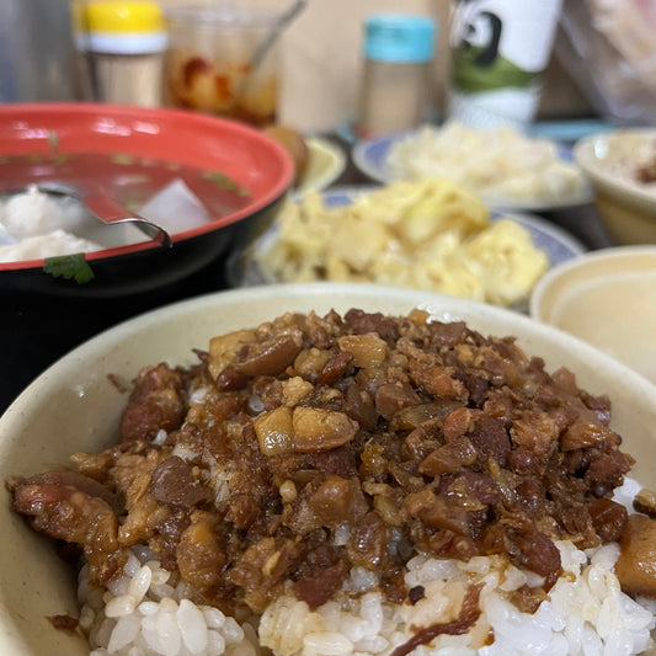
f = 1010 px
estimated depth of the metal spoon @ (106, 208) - 0.464 m.
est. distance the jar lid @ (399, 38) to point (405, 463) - 0.412 m.
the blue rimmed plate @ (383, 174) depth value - 0.657 m.
